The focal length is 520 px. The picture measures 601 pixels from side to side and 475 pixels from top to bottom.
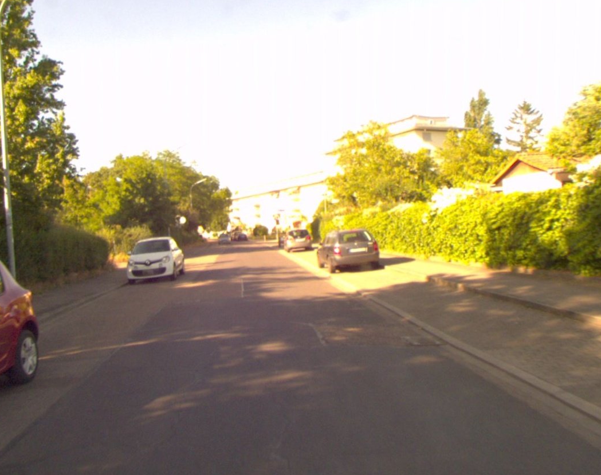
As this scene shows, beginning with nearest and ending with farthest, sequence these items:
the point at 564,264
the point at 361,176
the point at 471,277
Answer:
the point at 564,264
the point at 471,277
the point at 361,176

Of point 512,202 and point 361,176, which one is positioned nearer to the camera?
point 512,202

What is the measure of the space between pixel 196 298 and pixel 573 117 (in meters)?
10.4

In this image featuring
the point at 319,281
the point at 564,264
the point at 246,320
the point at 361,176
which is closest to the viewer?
the point at 246,320

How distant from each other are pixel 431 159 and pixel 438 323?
7565 cm

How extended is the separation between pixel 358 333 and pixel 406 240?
44.4 ft

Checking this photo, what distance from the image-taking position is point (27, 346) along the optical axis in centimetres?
577

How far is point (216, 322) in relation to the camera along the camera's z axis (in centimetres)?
959

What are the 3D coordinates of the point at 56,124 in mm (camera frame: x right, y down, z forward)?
(-18302, -8415, 36860)

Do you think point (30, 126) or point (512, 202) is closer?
point (512, 202)

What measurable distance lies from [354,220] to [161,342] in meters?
24.3

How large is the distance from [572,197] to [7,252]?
43.6ft

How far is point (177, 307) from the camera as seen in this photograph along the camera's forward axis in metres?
11.7

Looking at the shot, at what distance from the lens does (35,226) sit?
1687 centimetres

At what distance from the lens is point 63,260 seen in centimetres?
1682

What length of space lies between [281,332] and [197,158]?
227ft

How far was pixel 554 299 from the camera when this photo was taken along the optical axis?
32.0ft

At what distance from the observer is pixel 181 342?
7.86 m

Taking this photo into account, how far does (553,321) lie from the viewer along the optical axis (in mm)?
8425

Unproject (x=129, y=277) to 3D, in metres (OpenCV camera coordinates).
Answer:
(-7.12, 1.65, 20.65)

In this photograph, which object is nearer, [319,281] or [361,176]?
[319,281]

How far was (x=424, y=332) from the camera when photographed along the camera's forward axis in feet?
28.1

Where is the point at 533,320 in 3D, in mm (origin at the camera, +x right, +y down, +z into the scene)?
(3566, 1310, 8656)
